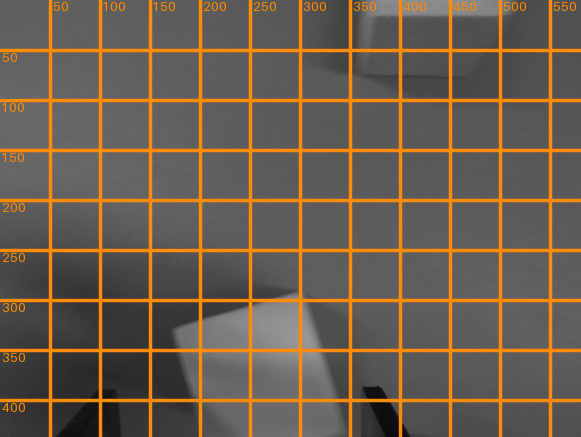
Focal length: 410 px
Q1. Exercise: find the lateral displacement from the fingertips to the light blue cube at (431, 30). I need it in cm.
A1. right: 9 centimeters

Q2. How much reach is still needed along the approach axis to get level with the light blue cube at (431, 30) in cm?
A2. about 5 centimeters

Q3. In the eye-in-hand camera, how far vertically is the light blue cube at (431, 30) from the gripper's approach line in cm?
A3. up: 16 centimeters

